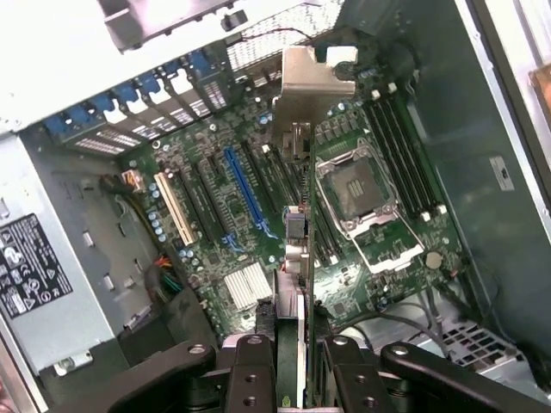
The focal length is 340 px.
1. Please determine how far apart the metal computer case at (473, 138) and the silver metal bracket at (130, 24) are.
0.372 m
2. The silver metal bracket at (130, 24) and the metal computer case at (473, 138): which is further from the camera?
the silver metal bracket
